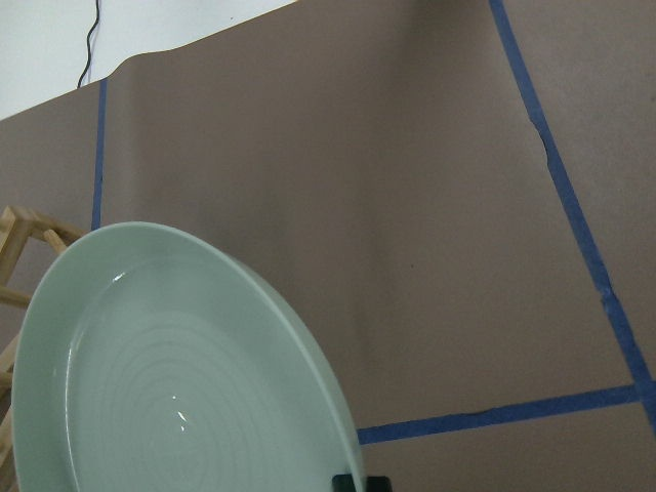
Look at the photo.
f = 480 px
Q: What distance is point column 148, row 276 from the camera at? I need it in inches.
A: Close to 9 in.
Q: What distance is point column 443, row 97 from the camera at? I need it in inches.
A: Close to 15 in.
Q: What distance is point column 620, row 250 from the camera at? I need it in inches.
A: Close to 12 in.
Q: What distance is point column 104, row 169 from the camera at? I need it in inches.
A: Close to 19 in.
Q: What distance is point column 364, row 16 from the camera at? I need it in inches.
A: Close to 17 in.
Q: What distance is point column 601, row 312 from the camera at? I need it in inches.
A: Close to 12 in.
